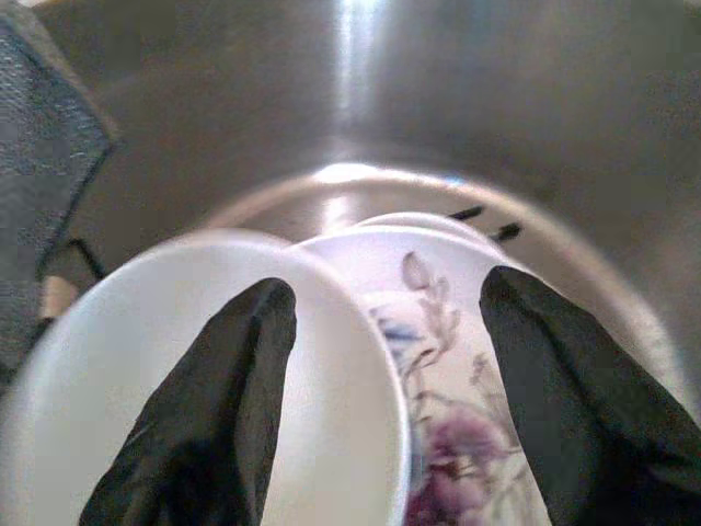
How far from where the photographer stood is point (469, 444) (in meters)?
0.199

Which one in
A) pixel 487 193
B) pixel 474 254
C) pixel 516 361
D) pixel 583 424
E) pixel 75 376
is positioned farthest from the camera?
pixel 487 193

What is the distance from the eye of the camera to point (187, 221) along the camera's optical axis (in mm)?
300

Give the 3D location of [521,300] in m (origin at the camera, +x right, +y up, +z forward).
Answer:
(0.032, -0.008, 0.084)

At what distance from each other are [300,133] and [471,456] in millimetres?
220

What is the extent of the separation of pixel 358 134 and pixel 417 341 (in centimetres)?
14.9

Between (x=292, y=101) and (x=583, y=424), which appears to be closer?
(x=583, y=424)

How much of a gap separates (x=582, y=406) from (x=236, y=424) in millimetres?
50

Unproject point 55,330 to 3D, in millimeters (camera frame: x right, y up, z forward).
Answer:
(-107, -26, 160)

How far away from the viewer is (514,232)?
0.981ft

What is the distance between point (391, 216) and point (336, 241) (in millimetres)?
61

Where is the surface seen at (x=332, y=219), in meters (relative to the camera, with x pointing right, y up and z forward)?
(-0.013, 0.026, 0.305)

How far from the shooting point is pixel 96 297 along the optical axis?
6.31 inches

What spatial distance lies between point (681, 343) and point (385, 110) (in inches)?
8.45

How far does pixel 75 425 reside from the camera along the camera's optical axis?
15.3 centimetres

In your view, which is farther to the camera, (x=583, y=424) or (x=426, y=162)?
(x=426, y=162)

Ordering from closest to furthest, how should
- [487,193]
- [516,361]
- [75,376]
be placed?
1. [516,361]
2. [75,376]
3. [487,193]

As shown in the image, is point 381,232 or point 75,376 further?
point 381,232

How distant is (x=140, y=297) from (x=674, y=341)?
0.843 feet

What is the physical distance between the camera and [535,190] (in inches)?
11.68

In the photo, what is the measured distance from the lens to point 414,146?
1.011 feet

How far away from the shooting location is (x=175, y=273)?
164mm

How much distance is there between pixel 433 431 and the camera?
20.4 cm
